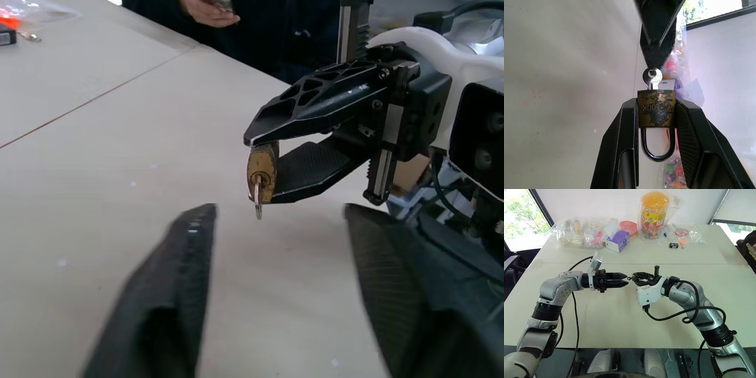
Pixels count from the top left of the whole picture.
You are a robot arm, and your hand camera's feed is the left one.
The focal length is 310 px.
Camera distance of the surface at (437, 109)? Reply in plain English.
The depth of the surface at (437, 109) is 0.141 metres.
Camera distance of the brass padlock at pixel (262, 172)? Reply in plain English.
The depth of the brass padlock at pixel (262, 172) is 0.118 metres.
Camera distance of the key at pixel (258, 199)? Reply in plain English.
The depth of the key at pixel (258, 199) is 0.118 metres.
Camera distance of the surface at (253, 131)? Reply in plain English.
The depth of the surface at (253, 131) is 0.118 metres.
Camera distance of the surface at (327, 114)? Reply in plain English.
The depth of the surface at (327, 114) is 0.121 metres.
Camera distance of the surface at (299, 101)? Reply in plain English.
The depth of the surface at (299, 101) is 0.124 metres.
